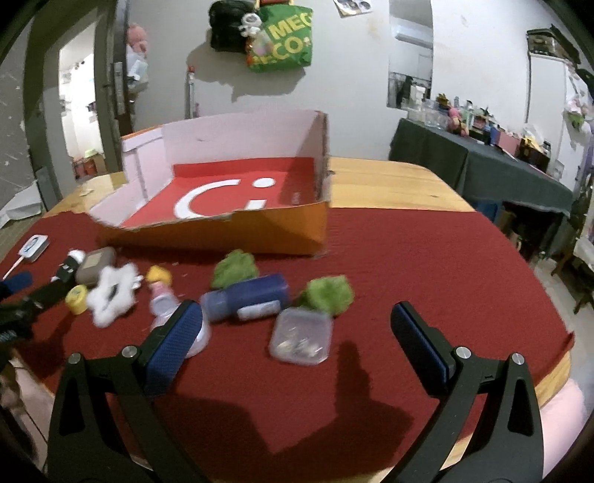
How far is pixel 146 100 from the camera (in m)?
0.84

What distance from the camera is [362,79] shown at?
37.19 inches

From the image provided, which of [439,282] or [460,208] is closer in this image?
[439,282]

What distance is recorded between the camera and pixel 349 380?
0.12 metres

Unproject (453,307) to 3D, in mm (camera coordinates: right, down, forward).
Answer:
(142, 56, 163)

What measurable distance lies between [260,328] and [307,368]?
0.04 meters

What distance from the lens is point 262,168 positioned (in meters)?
0.36

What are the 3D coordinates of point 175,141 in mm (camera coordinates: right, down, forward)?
(-191, -163, 303)

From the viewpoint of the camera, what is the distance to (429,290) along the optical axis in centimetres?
18.1

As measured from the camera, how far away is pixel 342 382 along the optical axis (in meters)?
0.12

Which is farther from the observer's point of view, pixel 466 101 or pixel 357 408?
pixel 466 101

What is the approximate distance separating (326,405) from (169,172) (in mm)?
387

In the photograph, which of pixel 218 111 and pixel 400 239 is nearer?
pixel 400 239

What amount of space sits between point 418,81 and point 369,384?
129.1cm

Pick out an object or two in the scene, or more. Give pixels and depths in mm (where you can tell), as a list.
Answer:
- blue bottle (248, 297): 143 mm
- cluttered side table (501, 164)
- small doll (161, 290)
- clear lidded container (300, 336)

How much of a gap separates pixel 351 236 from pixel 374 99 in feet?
3.67

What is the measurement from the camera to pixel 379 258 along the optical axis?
218mm

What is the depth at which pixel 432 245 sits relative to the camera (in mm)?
233
